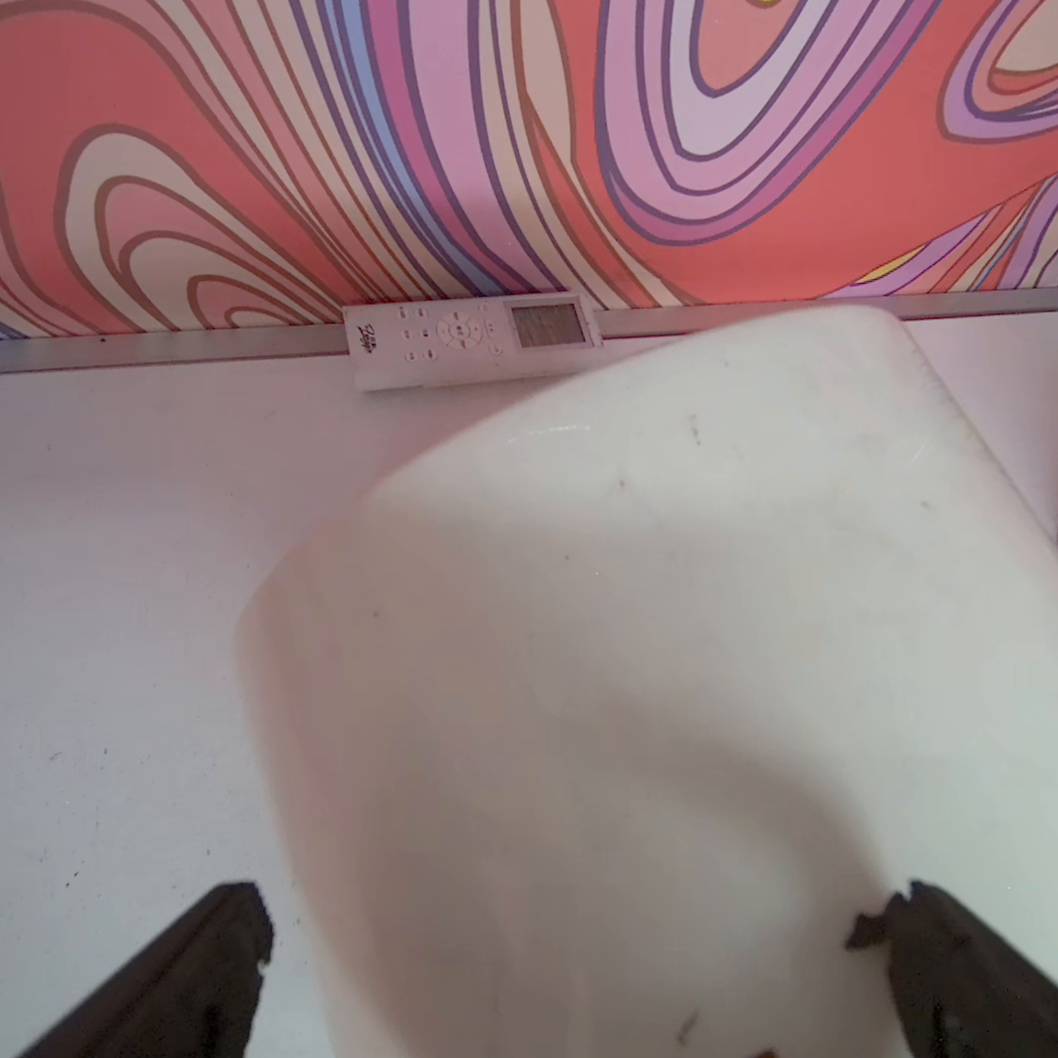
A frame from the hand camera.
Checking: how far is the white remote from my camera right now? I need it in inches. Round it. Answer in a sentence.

By my estimate, the white remote is 16 inches from the camera.

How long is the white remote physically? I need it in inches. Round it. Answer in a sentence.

At full length, the white remote measures close to 6 inches.

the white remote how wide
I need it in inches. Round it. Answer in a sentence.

The span of the white remote from edge to edge is 2 inches.

